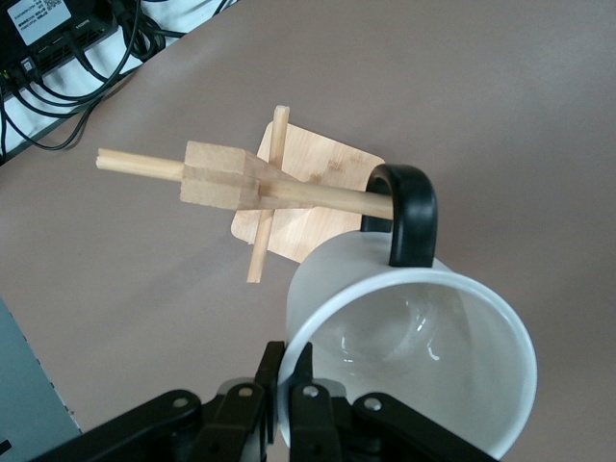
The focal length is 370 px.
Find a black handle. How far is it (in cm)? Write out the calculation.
Location: (408, 217)
Edge pixels: (395, 267), (405, 164)
Size in pixels = sqrt((405 - 395)^2 + (267 - 164)^2) = 103 px
Real size: about 4.1 cm
Distance = focal length * real size / size in pixels = 370 * 4.1 / 103 = 14.7 cm
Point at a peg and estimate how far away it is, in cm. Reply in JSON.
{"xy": [318, 199], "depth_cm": 16.7}
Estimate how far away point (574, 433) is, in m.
0.472
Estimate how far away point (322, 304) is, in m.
0.133
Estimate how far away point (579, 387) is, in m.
0.468
